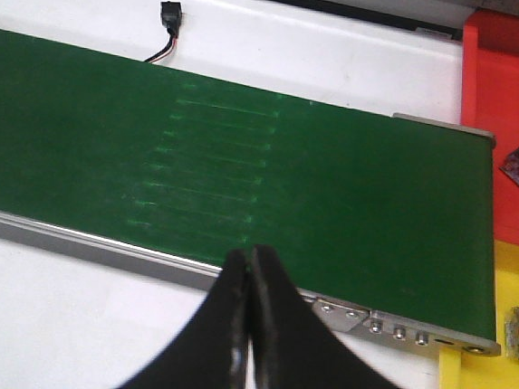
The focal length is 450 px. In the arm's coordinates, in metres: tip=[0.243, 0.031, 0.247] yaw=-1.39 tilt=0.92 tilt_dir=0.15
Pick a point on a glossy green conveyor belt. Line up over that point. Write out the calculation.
Glossy green conveyor belt: at (175, 162)
Going straight down, the gripper lands at: (251, 371)
Offset right in the picture ≈ -0.052 m
Offset up in the picture ≈ 0.136 m
Picture right, in the arm's axes = (cos(yaw), sin(yaw)) = (cos(-1.39), sin(-1.39)) = (0.180, -0.984)
Picture up, in the arm's axes = (-sin(yaw), cos(yaw)) = (0.984, 0.180)
Move = offset right * picture right + offset up * picture up = -0.052 * (0.180, -0.984) + 0.136 * (0.984, 0.180) = (0.124, 0.076) m
Goal = tip + move = (0.243, 0.031) + (0.124, 0.076) = (0.367, 0.107) m
Distance to move = sqrt(0.124^2 + 0.076^2) = 0.145 m
Already lined up (within 0.02 m)? 0.145 >= 0.02, so no
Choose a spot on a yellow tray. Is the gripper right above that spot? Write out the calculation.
Yellow tray: at (463, 371)
Going straight down, the gripper lands at: (251, 371)
Offset right in the picture ≈ 0.153 m
Offset up in the picture ≈ 0.008 m
Picture right, in the arm's axes = (cos(yaw), sin(yaw)) = (cos(-1.39), sin(-1.39)) = (0.180, -0.984)
Picture up, in the arm's axes = (-sin(yaw), cos(yaw)) = (0.984, 0.180)
Move = offset right * picture right + offset up * picture up = 0.153 * (0.180, -0.984) + 0.008 * (0.984, 0.180) = (0.035, -0.149) m
Goal = tip + move = (0.243, 0.031) + (0.035, -0.149) = (0.278, -0.118) m
Distance to move = sqrt(0.035^2 + (-0.149)^2) = 0.153 m
Lined up (within 0.02 m)? 0.153 >= 0.02, so no
